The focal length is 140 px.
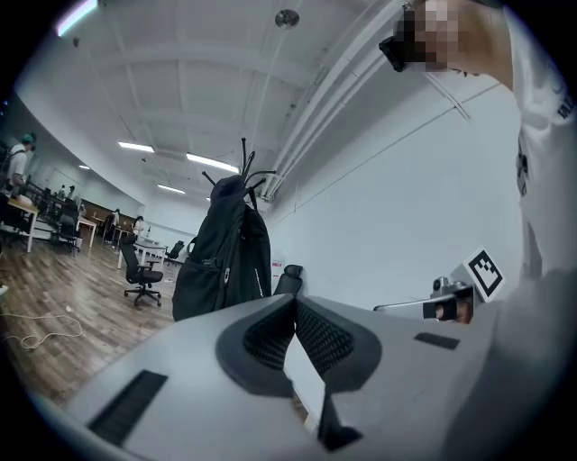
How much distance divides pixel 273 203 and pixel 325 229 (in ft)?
10.549

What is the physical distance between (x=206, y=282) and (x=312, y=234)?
153.3 cm

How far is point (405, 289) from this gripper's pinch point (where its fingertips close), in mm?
891

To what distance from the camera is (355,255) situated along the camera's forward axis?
104.9cm

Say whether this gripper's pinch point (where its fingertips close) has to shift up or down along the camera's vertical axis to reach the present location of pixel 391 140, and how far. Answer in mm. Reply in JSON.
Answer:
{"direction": "up", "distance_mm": 798}

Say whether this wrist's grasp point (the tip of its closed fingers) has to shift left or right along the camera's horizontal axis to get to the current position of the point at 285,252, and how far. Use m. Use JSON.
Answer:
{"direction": "left", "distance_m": 0.119}

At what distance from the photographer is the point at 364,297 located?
0.861 m

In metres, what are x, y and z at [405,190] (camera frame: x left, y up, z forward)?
(-0.772, 0.264, 0.748)

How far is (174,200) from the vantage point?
4.461 meters

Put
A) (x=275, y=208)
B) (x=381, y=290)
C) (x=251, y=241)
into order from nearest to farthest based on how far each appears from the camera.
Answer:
(x=251, y=241), (x=381, y=290), (x=275, y=208)

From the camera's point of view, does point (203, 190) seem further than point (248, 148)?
Yes

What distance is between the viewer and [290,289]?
1596 mm

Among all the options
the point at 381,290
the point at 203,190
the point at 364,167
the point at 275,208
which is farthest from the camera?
the point at 203,190

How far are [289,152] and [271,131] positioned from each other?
1.059 m

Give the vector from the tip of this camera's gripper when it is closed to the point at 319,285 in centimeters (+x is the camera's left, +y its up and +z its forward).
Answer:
(-29.1, -54.9, 125.5)

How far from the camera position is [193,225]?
4.749 meters

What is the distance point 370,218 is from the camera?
3.274 feet

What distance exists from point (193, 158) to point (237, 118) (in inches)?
48.48

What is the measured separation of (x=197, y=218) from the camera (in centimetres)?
485.2

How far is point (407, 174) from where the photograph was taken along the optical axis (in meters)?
0.733

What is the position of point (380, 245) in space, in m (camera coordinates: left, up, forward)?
(-0.634, -0.115, 0.861)

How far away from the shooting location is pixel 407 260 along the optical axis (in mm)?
660

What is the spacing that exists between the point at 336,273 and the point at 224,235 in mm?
1078

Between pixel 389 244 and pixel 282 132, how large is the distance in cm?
287.5

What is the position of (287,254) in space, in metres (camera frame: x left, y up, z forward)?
(0.074, -0.449, 2.391)

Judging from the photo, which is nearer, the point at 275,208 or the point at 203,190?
the point at 275,208

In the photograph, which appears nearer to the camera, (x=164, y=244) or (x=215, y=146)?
(x=215, y=146)
